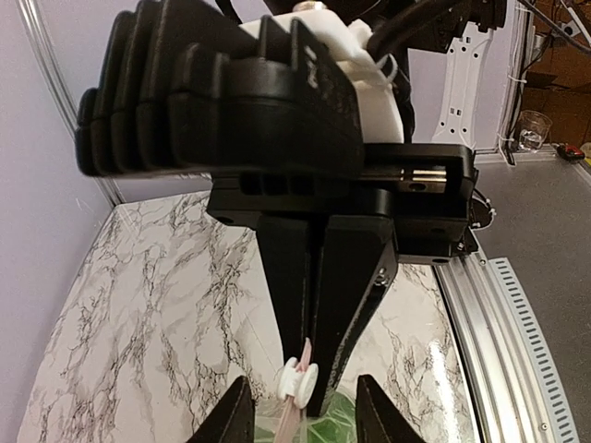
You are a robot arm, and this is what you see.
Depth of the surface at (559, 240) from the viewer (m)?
0.444m.
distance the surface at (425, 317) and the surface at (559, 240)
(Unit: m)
0.326m.
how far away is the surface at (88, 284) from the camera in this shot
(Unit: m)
0.535m.
